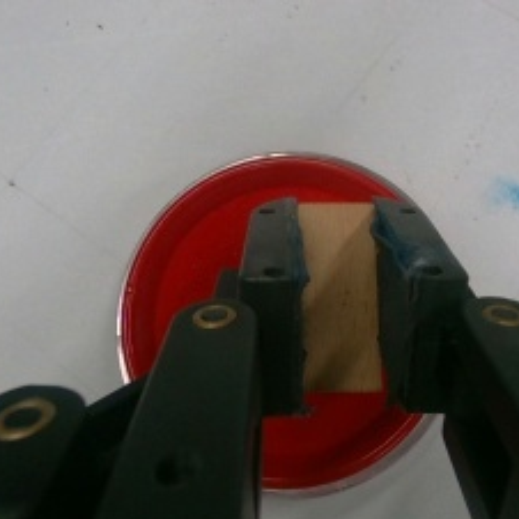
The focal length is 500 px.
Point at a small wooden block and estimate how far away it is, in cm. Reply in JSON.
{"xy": [343, 301], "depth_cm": 10.3}
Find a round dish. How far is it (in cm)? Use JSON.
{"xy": [177, 258], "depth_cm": 11.9}
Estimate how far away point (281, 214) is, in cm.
10.3
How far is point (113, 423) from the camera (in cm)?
7.0
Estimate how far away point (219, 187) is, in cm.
12.0
